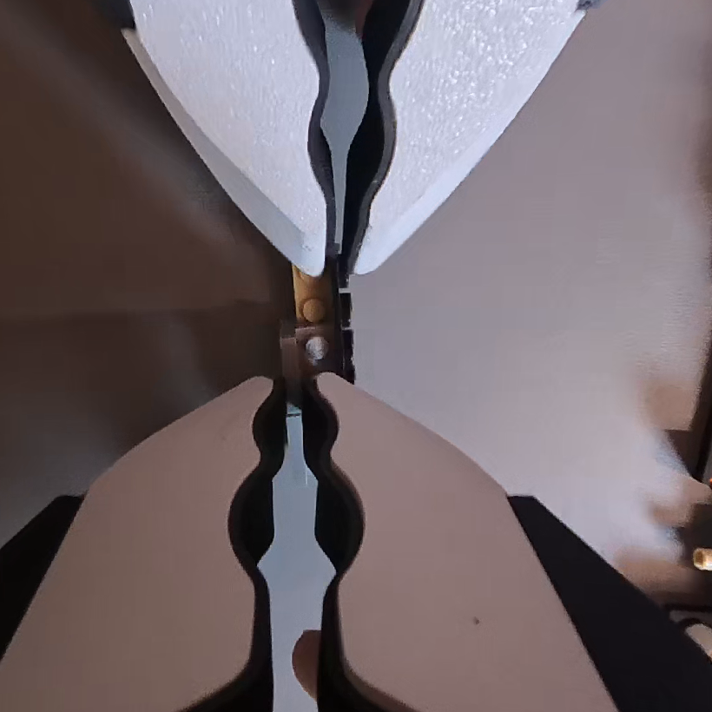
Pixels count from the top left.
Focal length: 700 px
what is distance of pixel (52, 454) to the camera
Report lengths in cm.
Roughly 16.0 cm.
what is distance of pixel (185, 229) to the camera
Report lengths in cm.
Roughly 15.5 cm.
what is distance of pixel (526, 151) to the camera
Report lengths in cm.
Roughly 15.8 cm.
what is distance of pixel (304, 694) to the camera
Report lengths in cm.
Roughly 17.3 cm.
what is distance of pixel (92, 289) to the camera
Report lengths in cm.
Roughly 15.6 cm.
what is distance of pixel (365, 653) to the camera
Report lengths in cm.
Roughly 7.1 cm.
